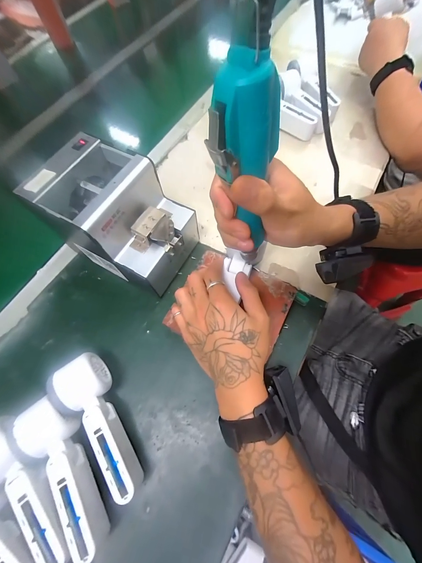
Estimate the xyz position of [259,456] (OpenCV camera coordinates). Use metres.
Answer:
(0.046, 0.164, 0.218)

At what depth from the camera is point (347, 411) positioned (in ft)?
1.228

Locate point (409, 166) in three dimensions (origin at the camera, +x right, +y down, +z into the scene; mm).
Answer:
(372, -215, 433)

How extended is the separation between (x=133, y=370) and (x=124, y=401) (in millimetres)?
39

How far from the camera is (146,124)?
4.118ft

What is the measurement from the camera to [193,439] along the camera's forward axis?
0.956ft

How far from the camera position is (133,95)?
1.068 meters

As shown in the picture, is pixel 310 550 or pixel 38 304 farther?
pixel 38 304

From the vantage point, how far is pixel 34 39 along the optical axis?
30.70 inches

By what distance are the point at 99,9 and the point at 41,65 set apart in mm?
300

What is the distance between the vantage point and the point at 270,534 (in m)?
0.201

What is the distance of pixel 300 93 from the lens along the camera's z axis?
0.472 metres

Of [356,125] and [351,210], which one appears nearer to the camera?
[351,210]

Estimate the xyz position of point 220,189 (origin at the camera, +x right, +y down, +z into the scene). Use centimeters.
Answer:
(0.8, -8.0, 20.2)

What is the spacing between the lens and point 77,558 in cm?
22.3

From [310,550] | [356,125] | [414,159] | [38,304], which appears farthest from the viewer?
[356,125]

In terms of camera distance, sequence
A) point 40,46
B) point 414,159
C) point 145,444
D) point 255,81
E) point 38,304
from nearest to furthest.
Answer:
point 255,81 < point 145,444 < point 38,304 < point 414,159 < point 40,46

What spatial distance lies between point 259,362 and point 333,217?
6.66 inches

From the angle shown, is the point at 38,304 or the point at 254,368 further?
the point at 38,304

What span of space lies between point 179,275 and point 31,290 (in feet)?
0.801

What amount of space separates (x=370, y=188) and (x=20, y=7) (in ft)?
4.442

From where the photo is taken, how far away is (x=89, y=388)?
0.922 feet

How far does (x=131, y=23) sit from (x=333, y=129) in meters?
1.008
